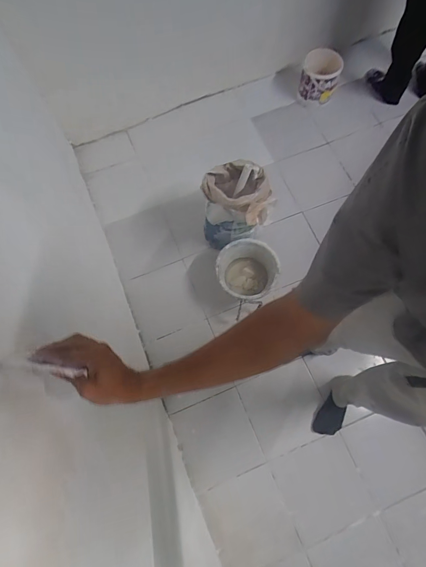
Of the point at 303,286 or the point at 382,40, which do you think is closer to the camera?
the point at 303,286

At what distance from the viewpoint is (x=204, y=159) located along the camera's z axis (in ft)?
7.121

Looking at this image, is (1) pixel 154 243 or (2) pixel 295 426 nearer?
(2) pixel 295 426

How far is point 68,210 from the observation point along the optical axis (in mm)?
1859

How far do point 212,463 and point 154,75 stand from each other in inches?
56.28

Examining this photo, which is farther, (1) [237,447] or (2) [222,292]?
(2) [222,292]

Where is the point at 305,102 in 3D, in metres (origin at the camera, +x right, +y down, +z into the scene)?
(0.515, -1.008, 1.872)

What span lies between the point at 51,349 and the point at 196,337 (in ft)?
3.537

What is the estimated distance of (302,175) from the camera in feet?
6.154

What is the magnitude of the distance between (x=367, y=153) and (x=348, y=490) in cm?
164.5

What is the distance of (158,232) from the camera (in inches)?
70.61

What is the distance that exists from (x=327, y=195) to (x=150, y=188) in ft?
3.577

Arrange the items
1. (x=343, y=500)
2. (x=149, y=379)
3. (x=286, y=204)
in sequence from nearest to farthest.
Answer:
1. (x=149, y=379)
2. (x=343, y=500)
3. (x=286, y=204)

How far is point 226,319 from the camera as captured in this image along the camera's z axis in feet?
4.953

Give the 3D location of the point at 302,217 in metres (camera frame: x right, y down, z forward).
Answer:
(0.456, -0.338, 1.720)

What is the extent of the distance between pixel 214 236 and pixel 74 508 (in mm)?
1155

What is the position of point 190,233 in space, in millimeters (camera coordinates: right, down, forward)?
(-119, -265, 1777)

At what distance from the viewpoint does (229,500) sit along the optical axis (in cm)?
131.2

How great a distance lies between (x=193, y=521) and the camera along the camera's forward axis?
1293 millimetres

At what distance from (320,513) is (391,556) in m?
0.288

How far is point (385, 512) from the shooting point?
1.294 meters

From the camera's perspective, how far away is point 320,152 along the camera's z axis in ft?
6.188

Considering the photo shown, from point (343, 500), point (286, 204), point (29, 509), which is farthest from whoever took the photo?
point (286, 204)
